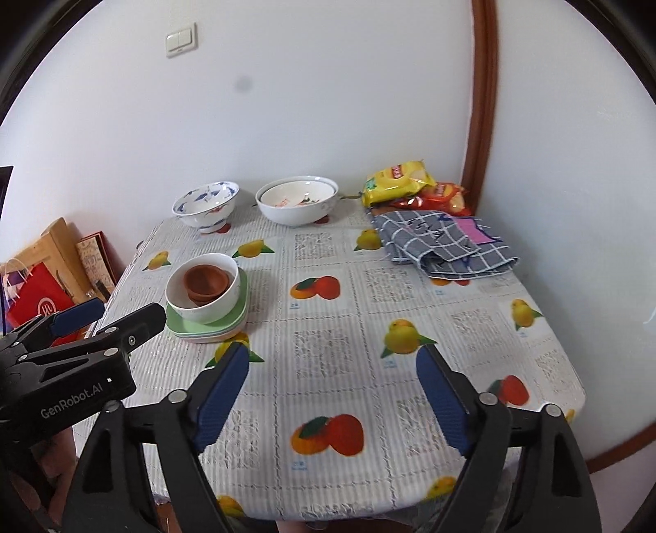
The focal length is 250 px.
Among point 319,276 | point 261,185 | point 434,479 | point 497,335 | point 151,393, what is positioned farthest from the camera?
point 261,185

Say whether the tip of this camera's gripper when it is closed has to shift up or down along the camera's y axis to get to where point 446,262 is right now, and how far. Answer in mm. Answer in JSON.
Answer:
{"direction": "up", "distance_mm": 68}

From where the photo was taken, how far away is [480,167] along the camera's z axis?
0.626m

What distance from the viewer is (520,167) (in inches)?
18.77

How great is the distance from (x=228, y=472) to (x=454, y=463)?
10.33 inches

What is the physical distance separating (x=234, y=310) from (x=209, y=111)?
0.535 m

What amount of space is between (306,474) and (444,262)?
1.340 feet

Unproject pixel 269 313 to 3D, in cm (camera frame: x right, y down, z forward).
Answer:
(-10.0, 5.3, 38.9)

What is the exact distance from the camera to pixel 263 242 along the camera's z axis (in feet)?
1.680

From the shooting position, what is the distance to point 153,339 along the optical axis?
1.126ft

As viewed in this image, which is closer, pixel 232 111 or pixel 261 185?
pixel 232 111

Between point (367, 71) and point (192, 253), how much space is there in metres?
0.623

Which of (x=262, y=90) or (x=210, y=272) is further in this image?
(x=262, y=90)

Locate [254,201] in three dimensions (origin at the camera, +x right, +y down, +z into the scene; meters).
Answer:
(-0.229, -0.227, 0.683)

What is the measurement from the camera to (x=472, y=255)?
1.470ft

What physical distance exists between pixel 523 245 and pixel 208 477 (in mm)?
792

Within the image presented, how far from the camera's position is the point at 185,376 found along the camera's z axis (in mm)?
298

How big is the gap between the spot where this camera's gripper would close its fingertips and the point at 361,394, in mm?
196

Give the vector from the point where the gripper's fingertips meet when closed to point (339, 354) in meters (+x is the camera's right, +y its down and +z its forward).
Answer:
(0.007, 0.065, 0.205)

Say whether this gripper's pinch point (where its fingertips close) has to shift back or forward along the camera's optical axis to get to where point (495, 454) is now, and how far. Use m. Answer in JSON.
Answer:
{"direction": "back", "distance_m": 0.081}

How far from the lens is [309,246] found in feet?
1.688

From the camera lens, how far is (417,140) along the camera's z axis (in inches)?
24.35

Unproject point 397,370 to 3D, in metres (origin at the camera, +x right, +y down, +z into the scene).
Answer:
(0.084, 0.120, 0.311)

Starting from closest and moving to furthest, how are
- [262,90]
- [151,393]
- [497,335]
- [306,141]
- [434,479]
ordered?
1. [434,479]
2. [151,393]
3. [497,335]
4. [262,90]
5. [306,141]

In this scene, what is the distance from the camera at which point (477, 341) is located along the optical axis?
33.2 centimetres

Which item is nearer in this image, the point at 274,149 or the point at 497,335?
the point at 497,335

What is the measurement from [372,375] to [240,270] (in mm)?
265
